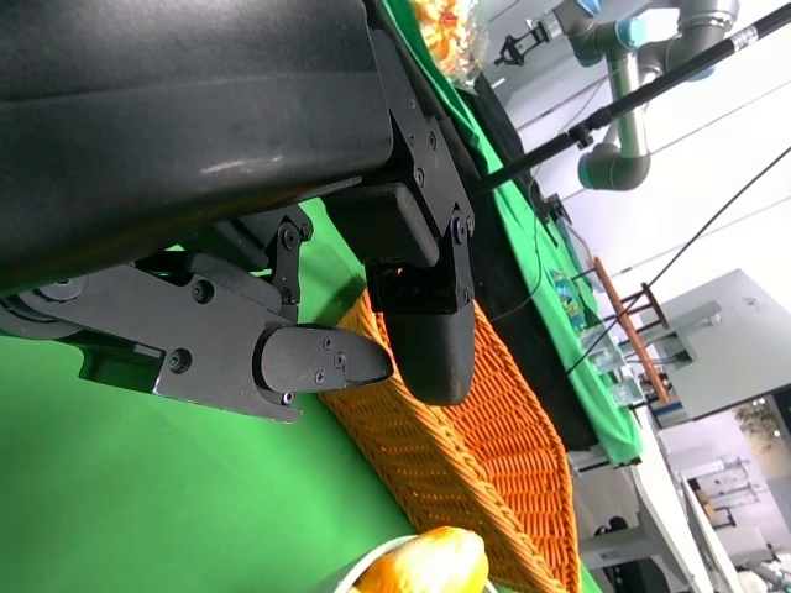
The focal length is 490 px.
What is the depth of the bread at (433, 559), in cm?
20.9
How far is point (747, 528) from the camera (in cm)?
371.9
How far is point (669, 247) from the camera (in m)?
1.772
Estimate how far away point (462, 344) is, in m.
0.144
